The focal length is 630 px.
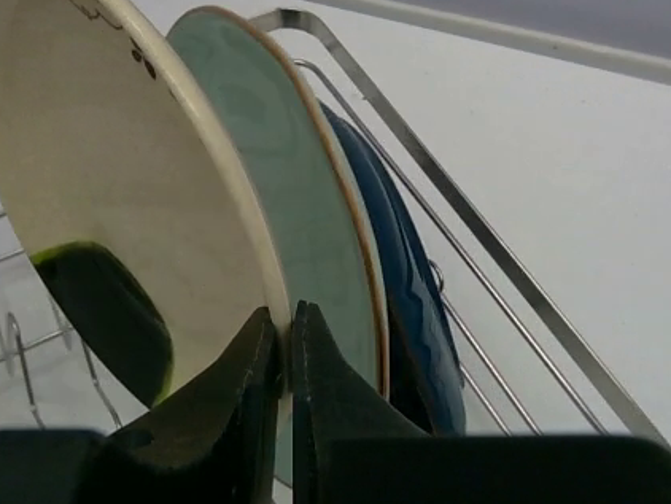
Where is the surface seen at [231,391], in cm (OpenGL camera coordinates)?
(-1.5, -2.0, -9.1)

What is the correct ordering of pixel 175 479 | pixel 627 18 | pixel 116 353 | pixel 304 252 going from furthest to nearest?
pixel 627 18, pixel 116 353, pixel 304 252, pixel 175 479

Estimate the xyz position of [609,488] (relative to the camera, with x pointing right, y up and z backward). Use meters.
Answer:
(0.014, -0.012, -0.033)

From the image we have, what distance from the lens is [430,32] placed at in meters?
0.502

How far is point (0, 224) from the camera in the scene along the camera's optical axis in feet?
1.284

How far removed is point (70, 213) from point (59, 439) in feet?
0.644

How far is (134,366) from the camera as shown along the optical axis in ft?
0.718

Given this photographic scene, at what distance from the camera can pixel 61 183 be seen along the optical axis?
208mm

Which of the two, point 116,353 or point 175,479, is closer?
point 175,479

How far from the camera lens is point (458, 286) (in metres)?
0.383

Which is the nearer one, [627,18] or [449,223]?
[449,223]

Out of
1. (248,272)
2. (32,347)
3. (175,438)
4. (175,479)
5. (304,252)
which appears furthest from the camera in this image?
(32,347)

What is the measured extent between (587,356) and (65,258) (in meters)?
0.200

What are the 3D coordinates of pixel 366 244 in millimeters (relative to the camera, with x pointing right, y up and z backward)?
(8, 2, -177)

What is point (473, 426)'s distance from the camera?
33.8 cm

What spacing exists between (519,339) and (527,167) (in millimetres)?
130

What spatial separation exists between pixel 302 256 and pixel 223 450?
0.128 metres

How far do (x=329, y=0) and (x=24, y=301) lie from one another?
342mm

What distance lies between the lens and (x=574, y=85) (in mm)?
479

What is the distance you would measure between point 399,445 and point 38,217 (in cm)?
21.4

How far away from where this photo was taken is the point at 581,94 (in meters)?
0.474

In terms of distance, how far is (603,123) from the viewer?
459 mm

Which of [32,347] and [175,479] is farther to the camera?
[32,347]
